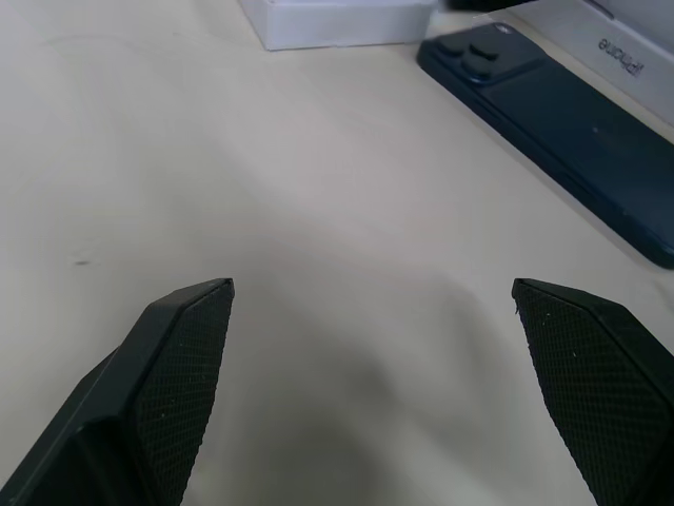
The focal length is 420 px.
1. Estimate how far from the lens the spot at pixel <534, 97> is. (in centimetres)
Close to 19.8 cm.
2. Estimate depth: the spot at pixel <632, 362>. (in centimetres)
Roughly 6.3 cm.
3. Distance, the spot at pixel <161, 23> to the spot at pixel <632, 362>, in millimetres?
My estimate is 203 mm.
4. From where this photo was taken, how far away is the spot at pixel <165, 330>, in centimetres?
Around 6.8 cm.
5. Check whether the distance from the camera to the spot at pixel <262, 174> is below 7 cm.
no
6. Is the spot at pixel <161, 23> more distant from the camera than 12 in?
no
